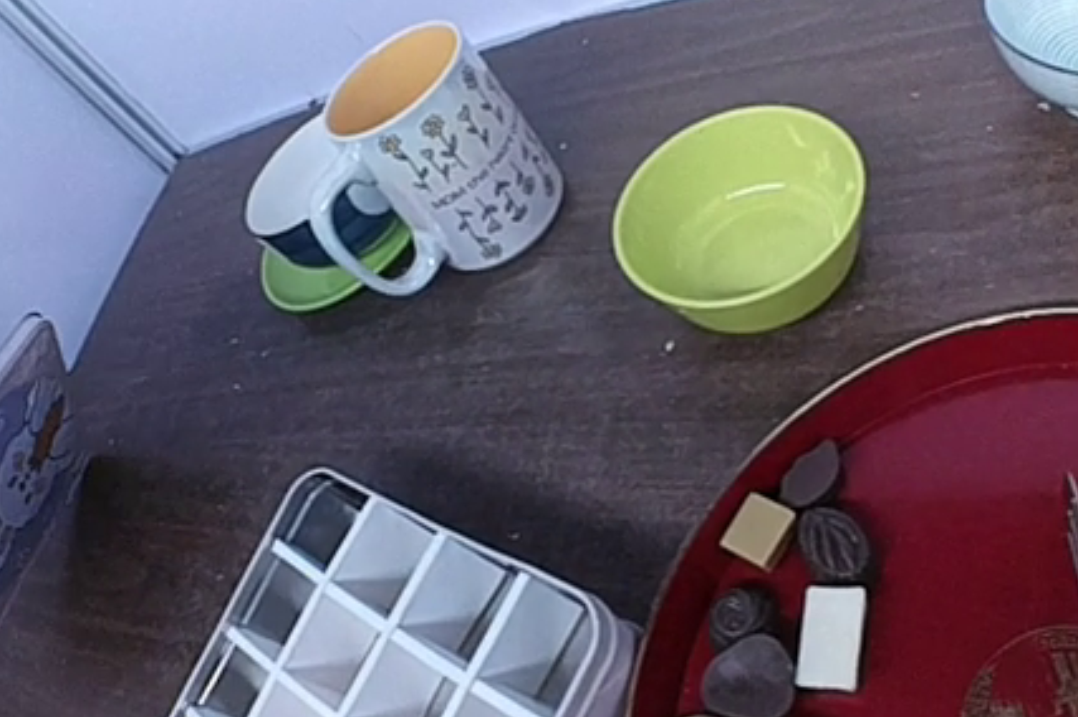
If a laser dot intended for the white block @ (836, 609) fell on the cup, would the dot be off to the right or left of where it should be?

left

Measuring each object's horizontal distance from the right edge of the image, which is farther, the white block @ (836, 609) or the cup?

the cup

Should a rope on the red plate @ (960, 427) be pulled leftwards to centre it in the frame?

yes

